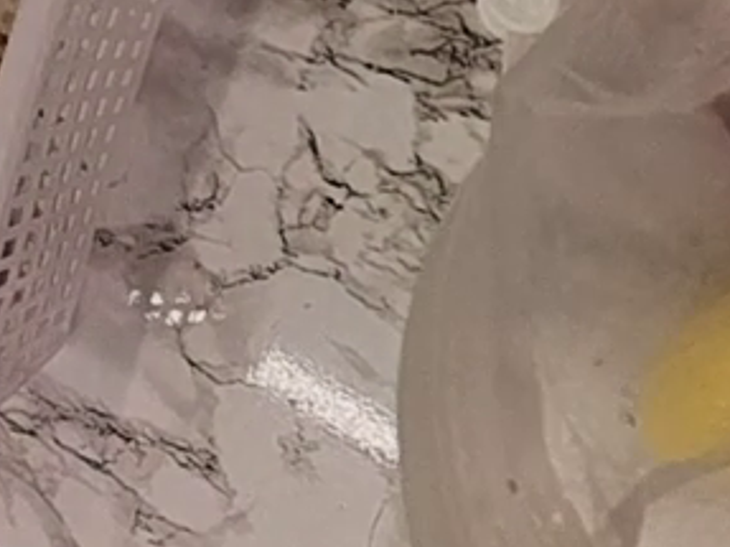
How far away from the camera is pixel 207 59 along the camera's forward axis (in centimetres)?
31.0

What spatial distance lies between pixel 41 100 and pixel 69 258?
8.8 centimetres

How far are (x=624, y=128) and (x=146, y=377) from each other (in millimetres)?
203

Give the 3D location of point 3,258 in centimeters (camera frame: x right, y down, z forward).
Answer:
(-11.0, -0.3, 25.4)

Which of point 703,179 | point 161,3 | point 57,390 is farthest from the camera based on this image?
point 57,390

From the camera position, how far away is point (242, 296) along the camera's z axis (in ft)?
1.036

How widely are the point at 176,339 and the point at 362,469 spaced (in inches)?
3.37

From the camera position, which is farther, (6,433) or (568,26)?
(6,433)

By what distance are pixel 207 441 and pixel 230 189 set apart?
9.6 cm

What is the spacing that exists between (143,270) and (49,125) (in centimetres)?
9.2

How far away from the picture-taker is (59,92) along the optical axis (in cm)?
25.0

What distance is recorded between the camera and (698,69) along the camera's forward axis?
9.75 inches

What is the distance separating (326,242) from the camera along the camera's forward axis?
29.9 cm

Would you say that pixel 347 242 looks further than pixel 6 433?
No

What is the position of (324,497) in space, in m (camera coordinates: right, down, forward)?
(-0.016, 0.081, 0.314)

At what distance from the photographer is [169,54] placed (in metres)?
0.316

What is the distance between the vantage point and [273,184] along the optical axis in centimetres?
30.5

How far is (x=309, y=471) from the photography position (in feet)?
1.034

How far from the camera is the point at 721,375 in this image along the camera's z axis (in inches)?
8.80

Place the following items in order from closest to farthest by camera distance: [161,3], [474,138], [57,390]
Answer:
[474,138] < [161,3] < [57,390]

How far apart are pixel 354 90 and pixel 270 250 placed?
0.064m

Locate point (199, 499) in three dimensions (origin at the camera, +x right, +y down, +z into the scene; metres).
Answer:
(-0.066, 0.089, 0.337)

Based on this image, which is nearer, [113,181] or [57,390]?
[113,181]
